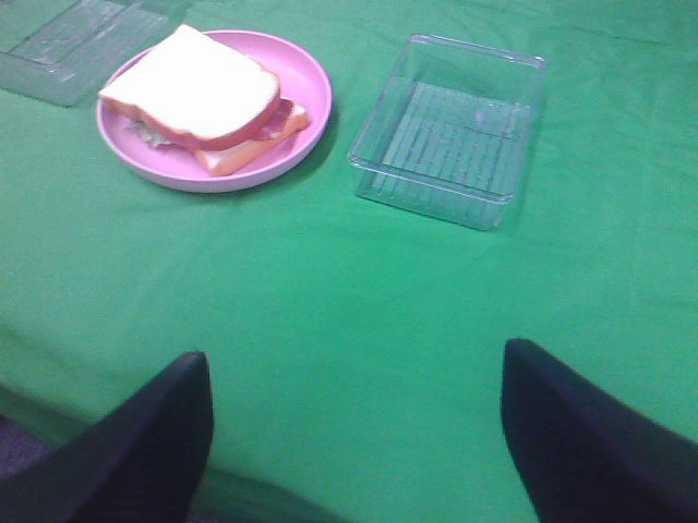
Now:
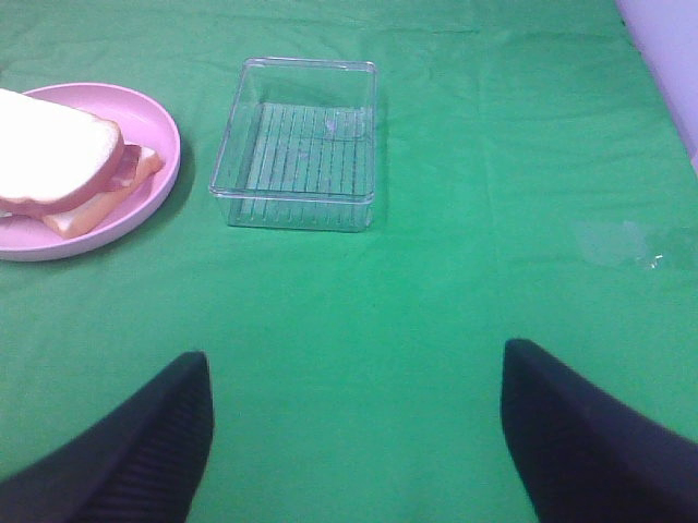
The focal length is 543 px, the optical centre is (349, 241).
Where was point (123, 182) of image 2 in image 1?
[271, 134]
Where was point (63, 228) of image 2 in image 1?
[211, 165]
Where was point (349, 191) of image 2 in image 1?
[484, 187]
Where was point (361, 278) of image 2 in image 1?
[476, 278]
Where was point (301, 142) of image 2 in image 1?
[445, 127]
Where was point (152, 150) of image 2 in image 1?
[303, 109]
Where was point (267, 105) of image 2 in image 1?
[420, 84]
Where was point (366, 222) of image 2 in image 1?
[495, 223]
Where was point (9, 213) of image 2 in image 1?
[168, 141]
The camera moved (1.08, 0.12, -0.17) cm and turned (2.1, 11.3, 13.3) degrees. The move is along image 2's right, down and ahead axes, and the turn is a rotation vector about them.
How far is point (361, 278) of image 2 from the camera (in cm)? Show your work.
In image 1: (476, 278)
Lens distortion: small
Without the rotation = (476, 278) rotated by (-2.1, -11.3, -13.3) degrees = (375, 279)
Parallax in x = 375 - 361 = 14 px
Pixels from centre = 375 - 349 = 26 px
Depth = (focal length * move right - pixels from centre * move ahead) / parallax = (543 * 1.08 - 26 * (-0.17)) / 14 = (586.44 - (-4.42)) / 14 = 590.86 / 14 = 42.2 cm
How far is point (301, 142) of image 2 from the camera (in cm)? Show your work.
In image 1: (445, 127)
Lens distortion: small
Without the rotation = (445, 127) rotated by (-2.1, -11.3, -13.3) degrees = (312, 142)
Parallax in x = 312 - 301 = 11 px
Pixels from centre = 312 - 349 = -37 px
Depth = (focal length * move right - pixels from centre * move ahead) / parallax = (543 * 1.08 - (-37) * (-0.17)) / 11 = (586.44 - 6.29) / 11 = 580.15 / 11 = 52.7 cm
